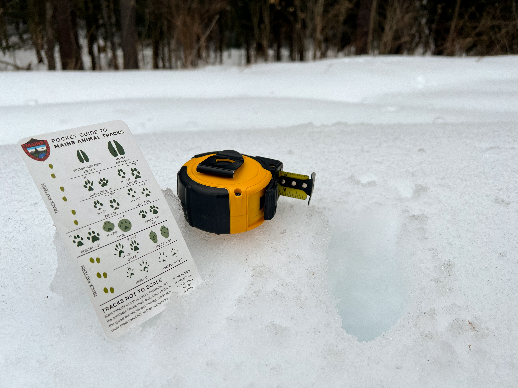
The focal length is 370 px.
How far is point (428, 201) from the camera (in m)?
0.360
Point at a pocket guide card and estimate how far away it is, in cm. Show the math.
Location: (111, 221)
Endpoints: (66, 131), (156, 313)
Size in pixels = sqrt((156 - 66)**2 + (313 - 131)**2) = 203 px
Actual size ~ 13.6 cm
Distance from the camera = focal length * actual size / size in pixels = 370 * 13.6 / 203 = 24.8 cm
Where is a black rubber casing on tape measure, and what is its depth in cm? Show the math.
Location: (218, 198)
Endpoints: (182, 203), (277, 183)
Size in pixels = sqrt((277 - 182)**2 + (203 - 183)**2) = 97 px
Actual size ~ 7.4 cm
Distance from the camera = focal length * actual size / size in pixels = 370 * 7.4 / 97 = 28.2 cm
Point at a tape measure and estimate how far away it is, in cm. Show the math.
Location: (235, 190)
Endpoints: (179, 195), (313, 184)
Size in pixels = sqrt((313 - 179)**2 + (195 - 184)**2) = 134 px
Actual size ~ 10.4 cm
Distance from the camera = focal length * actual size / size in pixels = 370 * 10.4 / 134 = 28.7 cm
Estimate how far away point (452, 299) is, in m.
0.270
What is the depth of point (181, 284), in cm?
26.9
